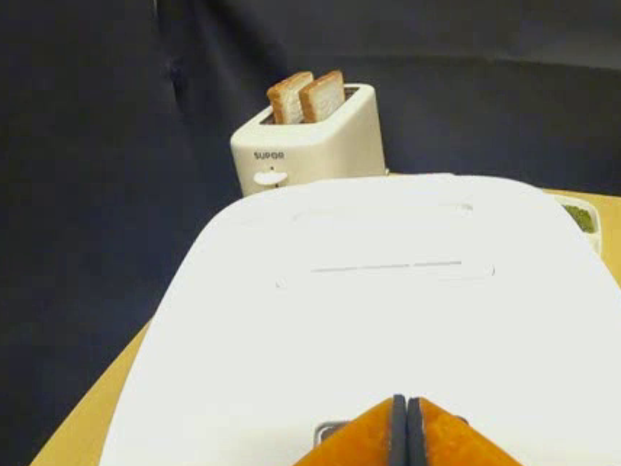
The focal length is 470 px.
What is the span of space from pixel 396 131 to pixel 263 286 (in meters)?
0.58

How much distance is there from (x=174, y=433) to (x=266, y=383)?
4.4cm

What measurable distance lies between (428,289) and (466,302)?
0.02 meters

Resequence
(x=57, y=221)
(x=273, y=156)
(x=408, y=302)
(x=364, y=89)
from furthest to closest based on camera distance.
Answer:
1. (x=57, y=221)
2. (x=364, y=89)
3. (x=273, y=156)
4. (x=408, y=302)

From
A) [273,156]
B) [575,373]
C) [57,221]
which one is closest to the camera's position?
[575,373]

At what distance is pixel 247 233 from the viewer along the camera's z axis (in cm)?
26.5

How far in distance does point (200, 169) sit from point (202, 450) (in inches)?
30.66

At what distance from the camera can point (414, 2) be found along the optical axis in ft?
1.98

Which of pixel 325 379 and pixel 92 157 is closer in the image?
pixel 325 379

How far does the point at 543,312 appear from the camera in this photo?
17.7 cm

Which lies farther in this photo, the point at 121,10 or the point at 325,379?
the point at 121,10

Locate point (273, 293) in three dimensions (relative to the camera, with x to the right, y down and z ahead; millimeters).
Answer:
(-18, 33, 219)

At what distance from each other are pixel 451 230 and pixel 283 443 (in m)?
0.15

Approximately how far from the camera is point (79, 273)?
2.378ft

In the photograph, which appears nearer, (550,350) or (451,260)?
(550,350)

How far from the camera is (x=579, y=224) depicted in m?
0.51

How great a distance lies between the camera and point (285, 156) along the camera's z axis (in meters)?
0.45

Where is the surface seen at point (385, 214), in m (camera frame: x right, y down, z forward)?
(0.042, -0.012, 0.261)

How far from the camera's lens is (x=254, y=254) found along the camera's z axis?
0.25m

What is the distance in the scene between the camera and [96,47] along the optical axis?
63.2cm

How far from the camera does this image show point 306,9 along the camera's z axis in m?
0.66

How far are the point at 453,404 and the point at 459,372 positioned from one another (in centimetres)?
1.6

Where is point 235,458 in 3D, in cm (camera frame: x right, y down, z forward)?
(-3.1, 9.0, 14.7)
